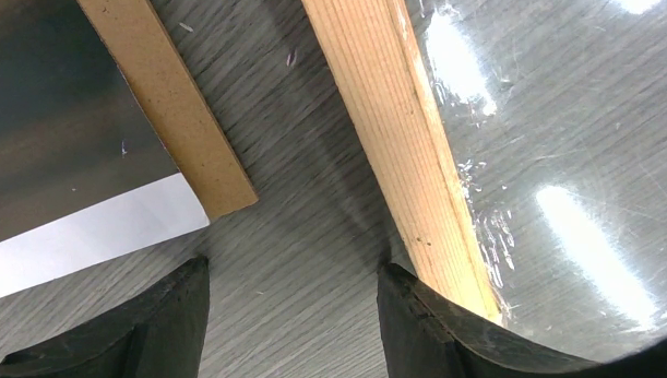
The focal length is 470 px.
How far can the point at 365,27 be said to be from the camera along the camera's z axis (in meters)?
0.09

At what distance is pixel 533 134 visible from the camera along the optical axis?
0.13 metres

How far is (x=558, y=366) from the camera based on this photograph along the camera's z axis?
0.07 meters

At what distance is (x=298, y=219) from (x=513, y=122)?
64 millimetres

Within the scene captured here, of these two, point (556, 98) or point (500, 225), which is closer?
point (556, 98)

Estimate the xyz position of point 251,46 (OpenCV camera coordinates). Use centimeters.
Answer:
(-1.9, -3.3, 11.1)

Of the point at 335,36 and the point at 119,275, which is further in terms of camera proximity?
the point at 119,275

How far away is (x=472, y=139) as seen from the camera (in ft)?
0.42

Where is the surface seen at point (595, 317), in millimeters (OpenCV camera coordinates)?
(93, 46, 171)

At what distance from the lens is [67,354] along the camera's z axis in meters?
0.07

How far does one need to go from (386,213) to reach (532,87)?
0.164 ft

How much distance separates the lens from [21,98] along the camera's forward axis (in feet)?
0.35

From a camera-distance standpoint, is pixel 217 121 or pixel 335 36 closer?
pixel 335 36

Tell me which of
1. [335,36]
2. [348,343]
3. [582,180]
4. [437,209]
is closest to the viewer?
[335,36]

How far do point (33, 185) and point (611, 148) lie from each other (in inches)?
6.17

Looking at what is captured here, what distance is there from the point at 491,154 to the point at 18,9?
0.12 m

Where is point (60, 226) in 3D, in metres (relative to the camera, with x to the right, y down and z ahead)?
(-0.077, 0.010, 0.126)

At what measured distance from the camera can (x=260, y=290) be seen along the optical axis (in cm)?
15.2

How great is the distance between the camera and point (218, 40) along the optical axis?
11.0 centimetres

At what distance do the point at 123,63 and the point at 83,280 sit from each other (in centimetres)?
7.6

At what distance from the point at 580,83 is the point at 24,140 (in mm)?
140

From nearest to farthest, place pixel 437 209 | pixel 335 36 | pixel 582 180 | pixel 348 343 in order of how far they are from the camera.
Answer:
pixel 335 36
pixel 437 209
pixel 582 180
pixel 348 343

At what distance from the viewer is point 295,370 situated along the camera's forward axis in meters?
0.18
